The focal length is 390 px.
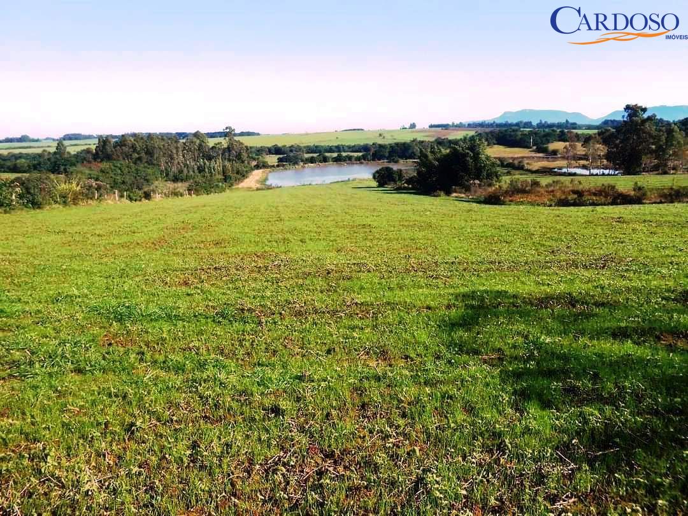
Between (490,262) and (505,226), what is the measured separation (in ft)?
31.2

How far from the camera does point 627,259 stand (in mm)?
12508

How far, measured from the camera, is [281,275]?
492 inches

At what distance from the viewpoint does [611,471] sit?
153 inches

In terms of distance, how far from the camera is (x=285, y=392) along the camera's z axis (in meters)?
5.51

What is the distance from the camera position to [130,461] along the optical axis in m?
4.26

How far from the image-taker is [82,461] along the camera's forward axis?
14.0 ft

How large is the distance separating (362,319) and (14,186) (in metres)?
46.4

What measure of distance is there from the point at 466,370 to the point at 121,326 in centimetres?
702

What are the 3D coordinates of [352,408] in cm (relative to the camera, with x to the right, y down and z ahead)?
(11, 200, 510)

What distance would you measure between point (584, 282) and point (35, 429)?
11.6 meters

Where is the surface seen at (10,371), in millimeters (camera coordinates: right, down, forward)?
(-5479, 1858, 6328)

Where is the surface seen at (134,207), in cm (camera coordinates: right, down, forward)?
(-2309, -552, 4250)

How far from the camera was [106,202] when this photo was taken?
47.4 meters

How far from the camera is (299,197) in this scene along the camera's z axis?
57656 mm

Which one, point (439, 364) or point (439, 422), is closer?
point (439, 422)

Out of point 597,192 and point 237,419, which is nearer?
point 237,419

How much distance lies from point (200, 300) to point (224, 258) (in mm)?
5632

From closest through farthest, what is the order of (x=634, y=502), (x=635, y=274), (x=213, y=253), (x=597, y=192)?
(x=634, y=502) < (x=635, y=274) < (x=213, y=253) < (x=597, y=192)

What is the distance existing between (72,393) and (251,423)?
9.63 feet

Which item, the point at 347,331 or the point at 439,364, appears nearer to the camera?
the point at 439,364

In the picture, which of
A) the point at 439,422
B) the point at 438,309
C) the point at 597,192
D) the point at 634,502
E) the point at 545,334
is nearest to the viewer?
the point at 634,502

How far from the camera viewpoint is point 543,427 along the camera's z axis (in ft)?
14.7
